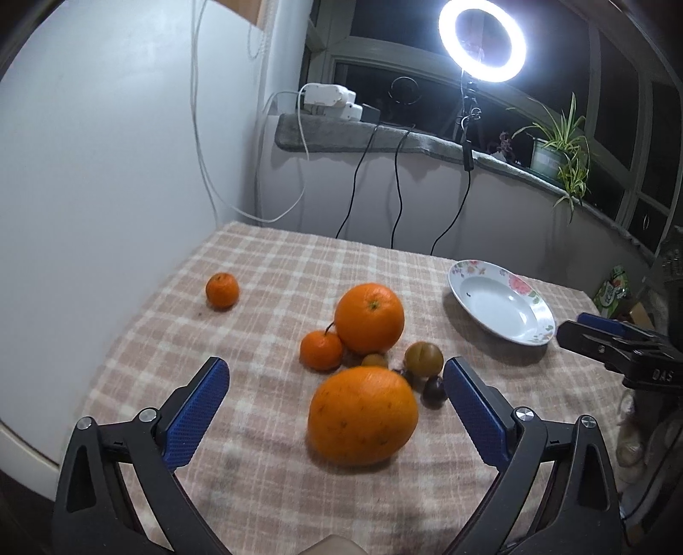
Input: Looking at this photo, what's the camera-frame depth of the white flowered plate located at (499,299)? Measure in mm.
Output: roughly 346 millimeters
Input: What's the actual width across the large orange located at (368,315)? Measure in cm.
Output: roughly 6.0 centimeters
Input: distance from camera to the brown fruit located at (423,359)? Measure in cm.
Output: roughly 20.7 centimeters
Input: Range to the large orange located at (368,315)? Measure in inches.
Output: roughly 8.2 inches
